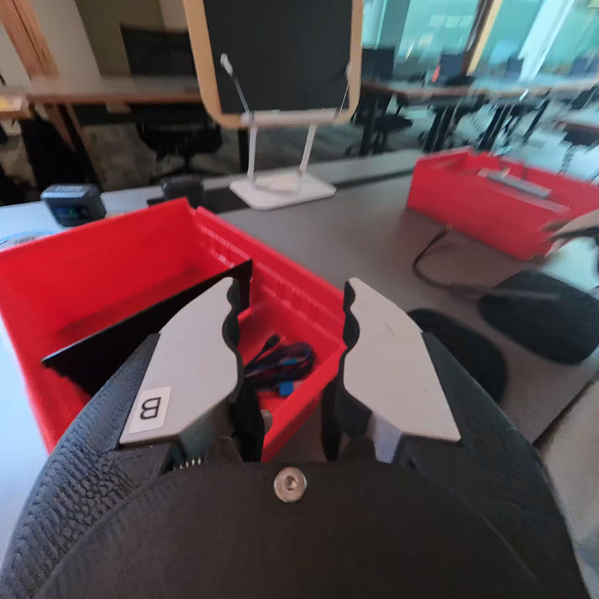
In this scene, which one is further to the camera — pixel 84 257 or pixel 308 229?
pixel 308 229

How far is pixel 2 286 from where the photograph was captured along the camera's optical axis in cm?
23.9

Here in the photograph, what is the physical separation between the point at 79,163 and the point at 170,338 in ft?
7.205

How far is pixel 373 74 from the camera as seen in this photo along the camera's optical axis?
8.993 feet

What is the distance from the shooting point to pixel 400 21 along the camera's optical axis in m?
4.340

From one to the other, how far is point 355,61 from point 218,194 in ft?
1.297

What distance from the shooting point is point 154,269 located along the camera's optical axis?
36.1cm

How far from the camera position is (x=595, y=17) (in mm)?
4351

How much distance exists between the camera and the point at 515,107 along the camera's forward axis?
3511mm

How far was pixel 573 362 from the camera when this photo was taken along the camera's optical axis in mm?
326

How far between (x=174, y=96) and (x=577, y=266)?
1.706m

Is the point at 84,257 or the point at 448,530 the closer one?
the point at 448,530

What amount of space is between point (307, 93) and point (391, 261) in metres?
0.373

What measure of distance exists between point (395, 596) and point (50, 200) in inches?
24.03

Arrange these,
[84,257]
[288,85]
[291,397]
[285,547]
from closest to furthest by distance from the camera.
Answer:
1. [285,547]
2. [291,397]
3. [84,257]
4. [288,85]

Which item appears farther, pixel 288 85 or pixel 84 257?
pixel 288 85

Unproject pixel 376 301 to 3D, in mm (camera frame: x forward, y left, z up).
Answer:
(107, -30, -1)

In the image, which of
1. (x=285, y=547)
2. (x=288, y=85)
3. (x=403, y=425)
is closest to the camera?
(x=285, y=547)

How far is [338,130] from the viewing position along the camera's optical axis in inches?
164.23

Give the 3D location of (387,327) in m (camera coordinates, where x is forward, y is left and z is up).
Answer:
(0.093, -0.030, -0.010)

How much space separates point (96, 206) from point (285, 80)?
16.13 inches

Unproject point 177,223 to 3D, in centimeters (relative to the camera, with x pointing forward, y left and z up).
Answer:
(35.3, 16.3, 10.2)

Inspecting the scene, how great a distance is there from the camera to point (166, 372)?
0.248ft
